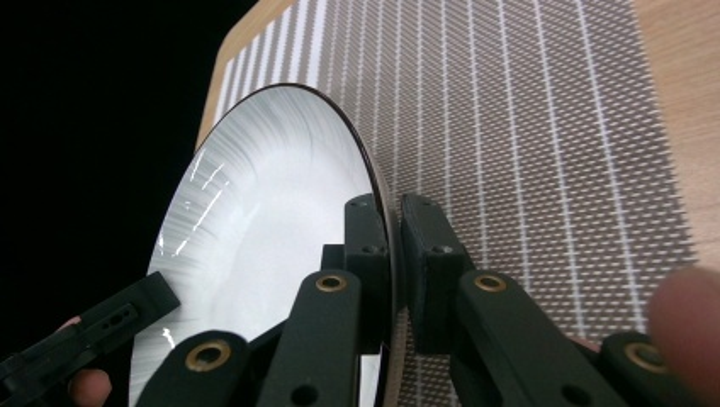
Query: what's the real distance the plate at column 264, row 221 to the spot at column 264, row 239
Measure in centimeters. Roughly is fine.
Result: 1 centimetre
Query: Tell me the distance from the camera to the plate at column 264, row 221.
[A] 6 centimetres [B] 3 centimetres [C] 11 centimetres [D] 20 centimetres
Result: [D]
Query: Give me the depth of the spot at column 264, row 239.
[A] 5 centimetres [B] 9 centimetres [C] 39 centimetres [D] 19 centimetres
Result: [D]
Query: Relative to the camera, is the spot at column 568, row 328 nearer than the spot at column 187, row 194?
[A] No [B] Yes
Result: [B]
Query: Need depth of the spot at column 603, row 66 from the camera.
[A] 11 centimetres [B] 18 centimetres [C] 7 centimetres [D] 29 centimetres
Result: [A]
